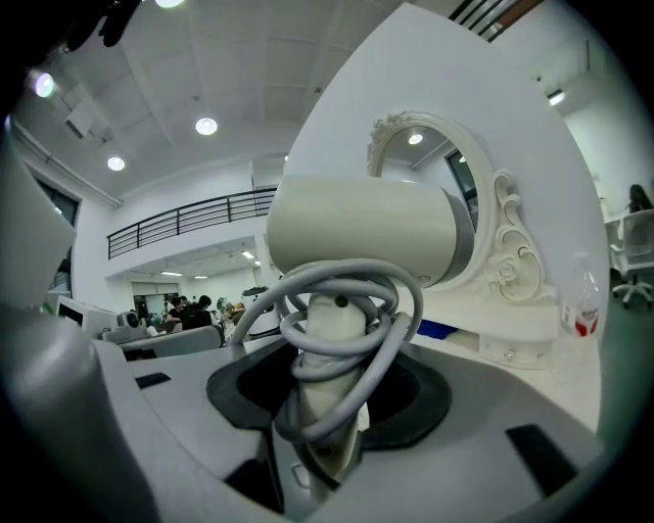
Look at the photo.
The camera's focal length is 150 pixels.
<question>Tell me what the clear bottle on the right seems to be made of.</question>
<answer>It seems to be made of clear plastic.</answer>
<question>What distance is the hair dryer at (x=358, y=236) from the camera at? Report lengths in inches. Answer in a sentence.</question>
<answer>The depth at the hair dryer at (x=358, y=236) is 3.1 in.</answer>
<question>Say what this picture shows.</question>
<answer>A pale hair dryer with its grey coiled cord wrapped around the handle stands in front of an ornate white mirror in a large indoor space.</answer>
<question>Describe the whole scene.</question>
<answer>A wide-angle view shows a hair dryer with a coiled cord up close, with an ornate white-framed mirror and a clear bottle behind it. Beyond that is a bright, high-ceilinged room with white walls, round ceiling lights and an upper level with a dark railing. A few people can be seen in the background on the left, and there is an office chair on the far right.</answer>
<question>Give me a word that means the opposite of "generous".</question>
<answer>A word that means the opposite of "generous" is "stingy".</answer>
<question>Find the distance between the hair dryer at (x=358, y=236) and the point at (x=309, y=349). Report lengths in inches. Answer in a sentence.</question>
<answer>The distance of the hair dryer at (x=358, y=236) from the point at (x=309, y=349) is about 2.4 in.</answer>
